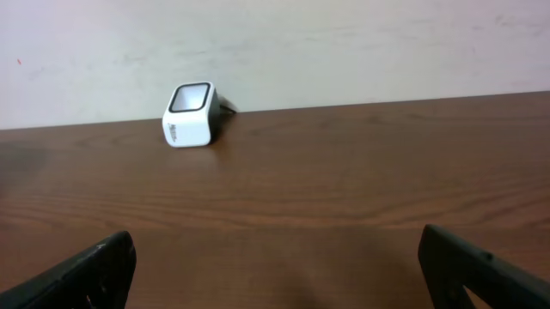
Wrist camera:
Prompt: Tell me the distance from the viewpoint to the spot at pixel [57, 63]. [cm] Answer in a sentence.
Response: The camera sees the spot at pixel [57, 63] at a depth of 60 cm.

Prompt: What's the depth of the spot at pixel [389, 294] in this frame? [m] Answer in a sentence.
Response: The distance from the camera to the spot at pixel [389, 294] is 0.23 m.

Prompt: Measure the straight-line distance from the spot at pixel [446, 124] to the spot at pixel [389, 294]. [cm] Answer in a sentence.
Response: The vector from the spot at pixel [446, 124] to the spot at pixel [389, 294] has a length of 34 cm.

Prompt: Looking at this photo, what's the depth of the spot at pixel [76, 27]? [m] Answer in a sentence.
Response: The spot at pixel [76, 27] has a depth from the camera of 0.56 m.

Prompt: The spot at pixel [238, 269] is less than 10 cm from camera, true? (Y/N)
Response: N

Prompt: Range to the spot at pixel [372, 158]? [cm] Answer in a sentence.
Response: The camera sees the spot at pixel [372, 158] at a depth of 40 cm.

